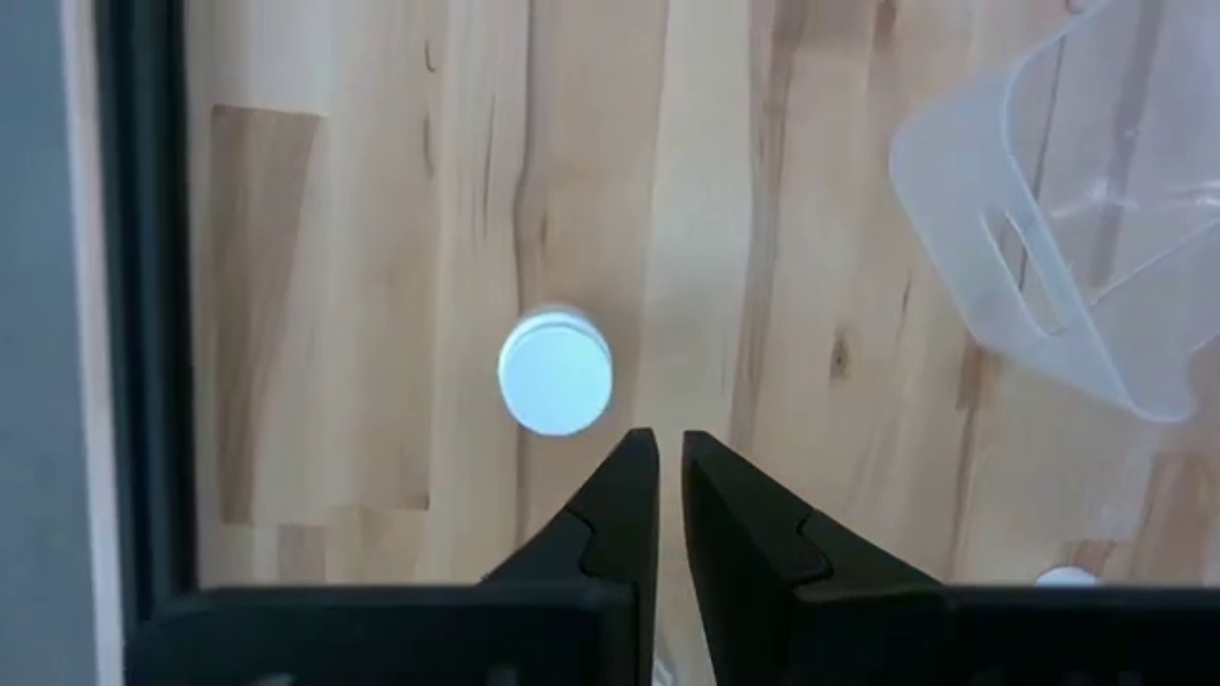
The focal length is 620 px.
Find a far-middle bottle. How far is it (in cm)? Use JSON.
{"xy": [555, 374], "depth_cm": 20.3}
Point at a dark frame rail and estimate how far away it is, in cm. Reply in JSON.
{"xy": [132, 286], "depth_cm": 23.7}
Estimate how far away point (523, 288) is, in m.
0.268
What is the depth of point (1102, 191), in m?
0.284
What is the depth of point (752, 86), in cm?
26.3
